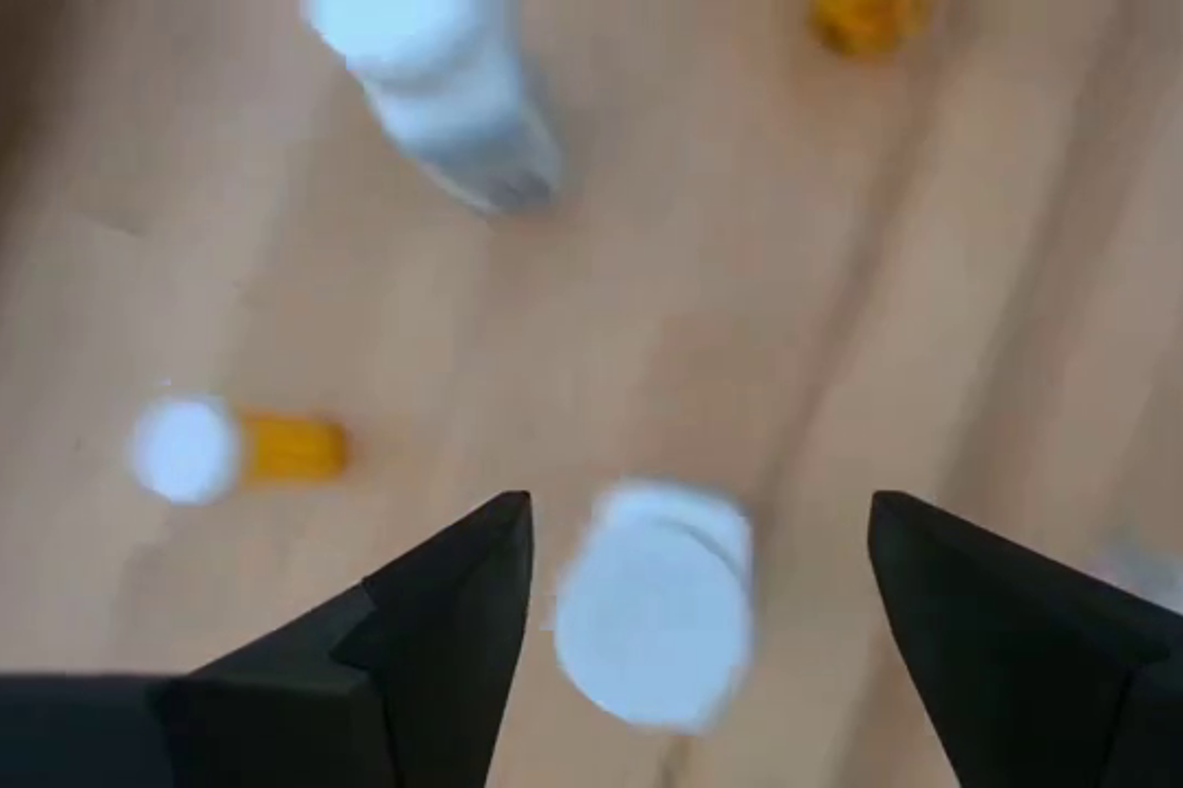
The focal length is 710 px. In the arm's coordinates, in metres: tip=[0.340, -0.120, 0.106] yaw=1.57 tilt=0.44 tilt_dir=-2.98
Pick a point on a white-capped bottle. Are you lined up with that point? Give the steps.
White-capped bottle: pixel (653, 607)
Going straight down, the gripper lands at: (696, 508)
Gap right in the image ≈ -0.009 m
Gap up in the image ≈ -0.018 m
Image right, in the arm's axes = (cos(yaw), sin(yaw)) = (cos(1.57), sin(1.57)) = (0.001, 1.000)
Image up, in the arm's axes = (-sin(yaw), cos(yaw)) = (-1.000, 0.001)
Move = gap right * image right + gap up * image up = -0.009 * (0.001, 1.000) + (-0.018) * (-1.000, 0.001) = (0.018, -0.009) m
Goal = tip + move = (0.340, -0.120) + (0.018, -0.009) = (0.358, -0.129) m
Length of the move = sqrt(0.018^2 + (-0.009)^2) = 0.02012 m
Lined up (within 0.02 m)? 0.02012 >= 0.02, so no
